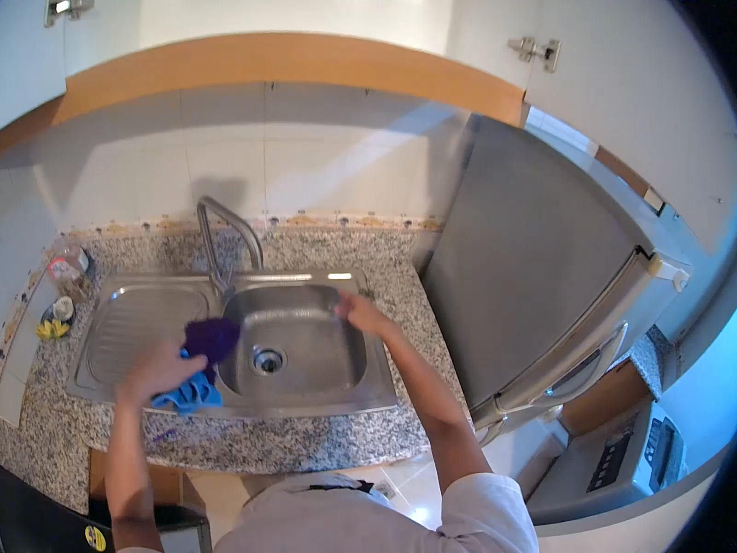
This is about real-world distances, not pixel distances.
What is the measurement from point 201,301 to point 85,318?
0.398 metres

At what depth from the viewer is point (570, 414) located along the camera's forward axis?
4.303 ft

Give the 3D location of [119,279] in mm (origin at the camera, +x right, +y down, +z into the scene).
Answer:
(-765, 14, 622)

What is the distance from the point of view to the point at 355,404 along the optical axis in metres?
0.588

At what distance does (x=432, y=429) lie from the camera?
0.368 m

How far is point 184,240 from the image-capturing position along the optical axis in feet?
2.284

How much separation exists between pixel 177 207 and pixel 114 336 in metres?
0.405

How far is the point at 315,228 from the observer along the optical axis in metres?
0.803

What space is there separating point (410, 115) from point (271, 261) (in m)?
0.565

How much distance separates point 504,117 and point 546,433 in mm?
1817

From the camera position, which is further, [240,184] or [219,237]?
[219,237]

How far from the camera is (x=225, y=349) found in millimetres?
354

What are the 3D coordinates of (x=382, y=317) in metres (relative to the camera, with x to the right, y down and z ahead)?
(0.026, 0.072, 0.502)

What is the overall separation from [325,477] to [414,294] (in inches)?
22.05

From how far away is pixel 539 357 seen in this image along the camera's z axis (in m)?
0.462

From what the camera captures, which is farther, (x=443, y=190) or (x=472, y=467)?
(x=443, y=190)

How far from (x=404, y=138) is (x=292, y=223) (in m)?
0.390

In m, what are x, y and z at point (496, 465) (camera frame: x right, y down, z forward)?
(0.781, 1.079, 1.241)

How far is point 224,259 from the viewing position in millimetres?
780

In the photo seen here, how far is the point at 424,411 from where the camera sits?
389 mm
